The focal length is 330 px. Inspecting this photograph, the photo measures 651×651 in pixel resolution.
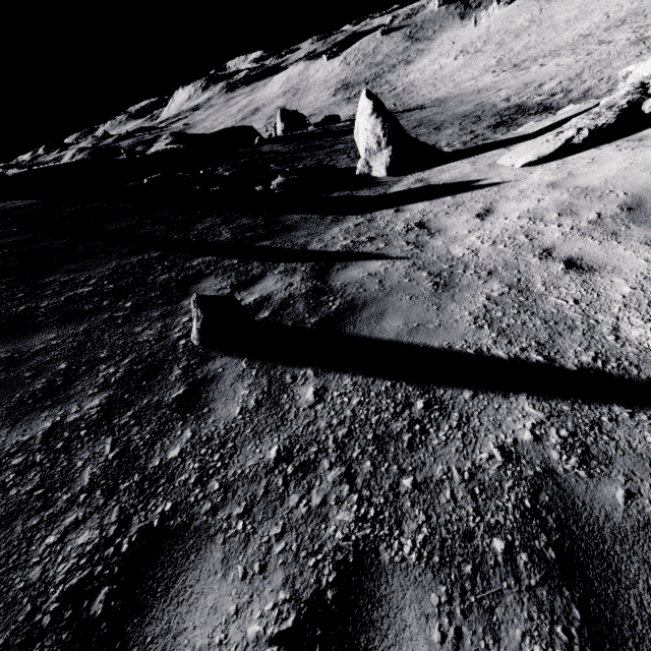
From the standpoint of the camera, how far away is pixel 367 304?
376 centimetres

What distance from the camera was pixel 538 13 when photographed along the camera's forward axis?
185ft

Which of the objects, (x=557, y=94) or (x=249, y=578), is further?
(x=557, y=94)

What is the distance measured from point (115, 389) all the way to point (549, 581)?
11.1 ft

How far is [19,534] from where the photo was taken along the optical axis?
193cm

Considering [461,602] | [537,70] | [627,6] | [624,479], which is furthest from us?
[627,6]

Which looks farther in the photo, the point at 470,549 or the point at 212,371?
the point at 212,371

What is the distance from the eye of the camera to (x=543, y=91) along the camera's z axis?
23266 mm

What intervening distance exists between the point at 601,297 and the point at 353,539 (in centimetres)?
316

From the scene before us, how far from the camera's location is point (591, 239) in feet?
12.5

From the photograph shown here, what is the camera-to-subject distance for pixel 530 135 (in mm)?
10570

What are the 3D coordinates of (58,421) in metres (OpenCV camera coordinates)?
(-2.21, 0.80, 2.70)

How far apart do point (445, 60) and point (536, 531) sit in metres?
88.3

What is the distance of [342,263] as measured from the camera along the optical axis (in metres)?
4.96

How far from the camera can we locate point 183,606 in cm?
156

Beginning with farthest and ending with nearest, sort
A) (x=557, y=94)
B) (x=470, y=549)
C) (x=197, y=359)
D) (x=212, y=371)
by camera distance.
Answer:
(x=557, y=94), (x=197, y=359), (x=212, y=371), (x=470, y=549)

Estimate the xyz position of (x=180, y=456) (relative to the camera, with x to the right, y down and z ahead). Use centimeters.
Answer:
(-103, 93, 231)

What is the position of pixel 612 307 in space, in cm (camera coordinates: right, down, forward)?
(261, -16, 296)

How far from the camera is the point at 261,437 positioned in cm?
235

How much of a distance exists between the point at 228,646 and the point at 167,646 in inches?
11.1

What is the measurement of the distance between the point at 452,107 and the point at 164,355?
3378 cm

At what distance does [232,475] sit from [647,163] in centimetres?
675

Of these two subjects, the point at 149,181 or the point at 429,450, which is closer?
the point at 429,450
